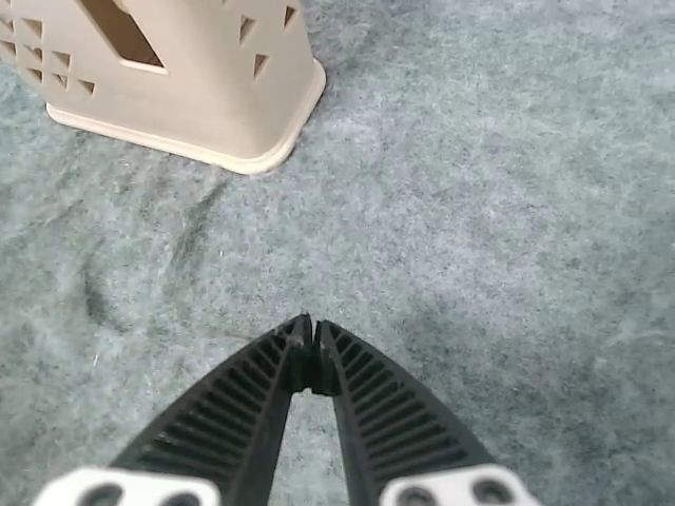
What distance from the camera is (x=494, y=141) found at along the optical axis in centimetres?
20.4

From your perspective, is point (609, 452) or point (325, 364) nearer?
point (325, 364)

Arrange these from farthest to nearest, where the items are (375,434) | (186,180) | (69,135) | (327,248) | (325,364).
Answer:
(69,135)
(186,180)
(327,248)
(325,364)
(375,434)

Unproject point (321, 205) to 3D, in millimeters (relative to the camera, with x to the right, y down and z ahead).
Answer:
(-12, -21, 203)

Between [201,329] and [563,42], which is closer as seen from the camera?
[201,329]

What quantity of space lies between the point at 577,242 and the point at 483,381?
64mm

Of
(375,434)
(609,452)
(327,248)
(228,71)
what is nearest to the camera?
(375,434)

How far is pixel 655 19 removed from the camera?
21.9cm

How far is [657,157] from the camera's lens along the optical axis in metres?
0.189

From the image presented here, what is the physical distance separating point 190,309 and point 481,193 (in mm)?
127

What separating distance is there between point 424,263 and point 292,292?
0.175ft

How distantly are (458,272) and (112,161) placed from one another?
0.563ft

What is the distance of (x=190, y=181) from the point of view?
21.8 centimetres

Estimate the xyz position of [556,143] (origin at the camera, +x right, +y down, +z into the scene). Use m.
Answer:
(0.086, -0.046, 0.198)

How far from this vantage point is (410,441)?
87 millimetres

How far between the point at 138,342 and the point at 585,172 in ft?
0.622

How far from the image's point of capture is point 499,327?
0.171 meters

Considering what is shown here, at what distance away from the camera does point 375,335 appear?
176 mm

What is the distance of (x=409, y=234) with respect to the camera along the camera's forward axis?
0.192m

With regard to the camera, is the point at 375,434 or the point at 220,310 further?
the point at 220,310

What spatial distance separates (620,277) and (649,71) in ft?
0.329

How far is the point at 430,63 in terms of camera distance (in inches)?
8.97

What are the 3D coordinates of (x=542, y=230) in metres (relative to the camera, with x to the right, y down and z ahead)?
(0.075, -0.009, 0.184)
